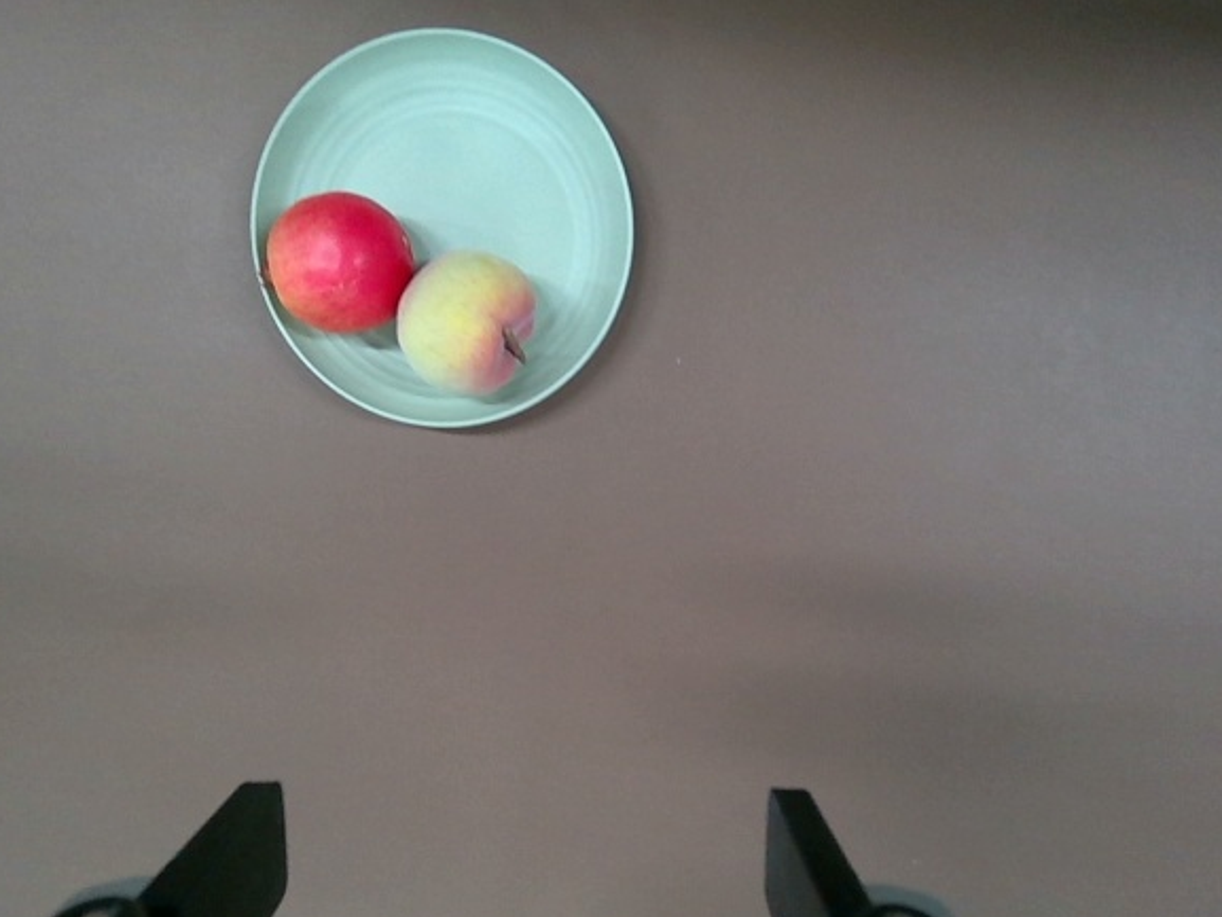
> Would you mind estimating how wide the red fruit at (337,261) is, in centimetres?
7.7
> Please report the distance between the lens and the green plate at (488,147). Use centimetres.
49.2
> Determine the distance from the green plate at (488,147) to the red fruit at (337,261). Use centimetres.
12.4
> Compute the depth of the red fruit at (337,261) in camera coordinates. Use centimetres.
44.0
